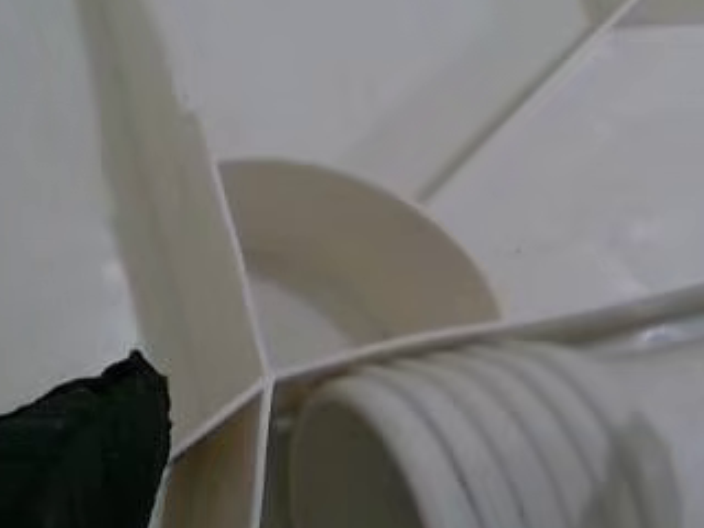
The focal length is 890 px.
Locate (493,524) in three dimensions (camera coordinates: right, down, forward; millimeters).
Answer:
(16, 30, 99)

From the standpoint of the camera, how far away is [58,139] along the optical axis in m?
0.14

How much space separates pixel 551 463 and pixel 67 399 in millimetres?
55

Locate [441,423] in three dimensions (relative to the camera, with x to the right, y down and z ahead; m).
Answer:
(0.010, 0.019, 0.103)

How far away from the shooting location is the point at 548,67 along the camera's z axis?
0.596 ft

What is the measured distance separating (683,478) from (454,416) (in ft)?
0.10

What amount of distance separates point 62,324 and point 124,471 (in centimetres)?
4.9

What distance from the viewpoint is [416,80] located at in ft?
0.55

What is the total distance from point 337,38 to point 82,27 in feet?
0.15

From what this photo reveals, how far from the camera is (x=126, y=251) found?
0.450 feet

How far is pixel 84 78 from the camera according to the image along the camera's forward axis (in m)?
0.15

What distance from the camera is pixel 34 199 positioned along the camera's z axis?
0.14 meters

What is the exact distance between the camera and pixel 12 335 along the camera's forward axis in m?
0.13

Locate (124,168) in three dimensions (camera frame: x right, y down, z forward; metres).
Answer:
(-0.036, -0.015, 0.142)

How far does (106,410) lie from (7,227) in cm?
5.9

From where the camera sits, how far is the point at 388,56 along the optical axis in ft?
0.55

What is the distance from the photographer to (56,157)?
140 mm
